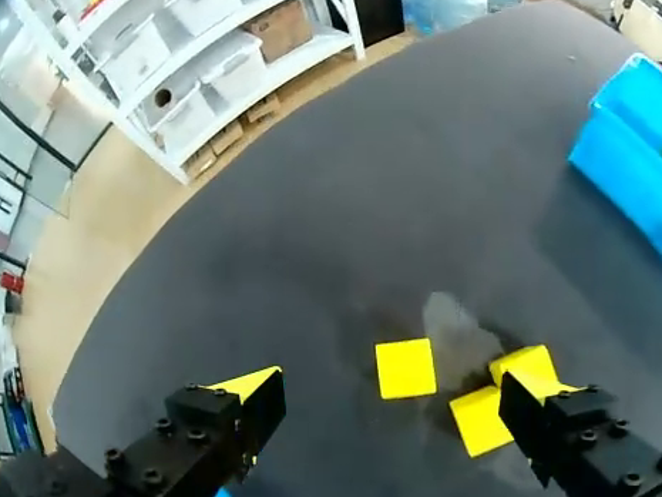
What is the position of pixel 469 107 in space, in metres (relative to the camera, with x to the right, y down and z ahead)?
(0.120, -0.133, 0.233)

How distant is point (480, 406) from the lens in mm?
129

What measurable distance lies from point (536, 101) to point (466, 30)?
15.1 cm

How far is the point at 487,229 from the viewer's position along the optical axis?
190mm

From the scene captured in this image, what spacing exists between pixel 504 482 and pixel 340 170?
10.43 inches

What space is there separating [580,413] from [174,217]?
333 millimetres

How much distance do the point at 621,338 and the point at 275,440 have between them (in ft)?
0.865

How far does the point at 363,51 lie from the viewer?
1.303 m

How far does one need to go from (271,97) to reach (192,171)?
0.512 meters

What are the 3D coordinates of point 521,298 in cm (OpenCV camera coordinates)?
(12.5, 3.3, 16.7)

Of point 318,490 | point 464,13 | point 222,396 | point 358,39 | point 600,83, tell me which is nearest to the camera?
point 222,396

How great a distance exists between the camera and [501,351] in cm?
16.0

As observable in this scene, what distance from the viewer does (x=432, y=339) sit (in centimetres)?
17.6

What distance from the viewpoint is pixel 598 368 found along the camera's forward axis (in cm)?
13.1

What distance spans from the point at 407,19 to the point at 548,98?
5.131 feet

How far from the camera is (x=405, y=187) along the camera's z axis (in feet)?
0.719

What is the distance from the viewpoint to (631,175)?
0.422 feet

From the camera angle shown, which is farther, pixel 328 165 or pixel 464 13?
pixel 464 13

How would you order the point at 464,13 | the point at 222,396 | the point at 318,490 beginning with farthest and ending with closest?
1. the point at 464,13
2. the point at 318,490
3. the point at 222,396

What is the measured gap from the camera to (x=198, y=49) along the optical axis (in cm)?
89.9

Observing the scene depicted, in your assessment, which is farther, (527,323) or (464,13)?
(464,13)

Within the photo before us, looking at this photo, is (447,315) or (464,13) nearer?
(447,315)

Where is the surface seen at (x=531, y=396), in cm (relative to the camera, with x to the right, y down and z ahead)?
(6.0, 4.6, 6.9)
